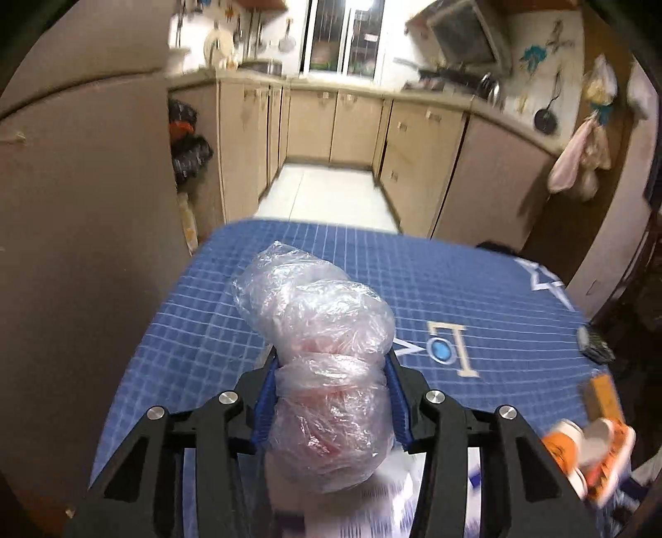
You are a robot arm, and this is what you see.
Say which is nearer to the lens: pixel column 179, row 116 or pixel column 372, row 168.
=> Pixel column 179, row 116.
Pixel column 350, row 133 or pixel column 499, row 274, which one's closer?
=> Pixel column 499, row 274.
Relative to the camera, is pixel column 317, row 200 nearer than pixel column 304, row 339? Yes or no?
=> No.
How far does pixel column 195, row 110 lie from the point of view of this shot in millimeters?
=> 603 mm.
What distance is there between pixel column 179, row 116 and pixel column 317, row 200 in millimeters?
=> 1140 mm.
Next, the distance between pixel column 195, row 110 and pixel column 350, row 133. Use millimeters.
=> 1689 mm.
How far does pixel column 304, row 339 sit from pixel column 372, row 168 in millimeters?
=> 2337 mm.
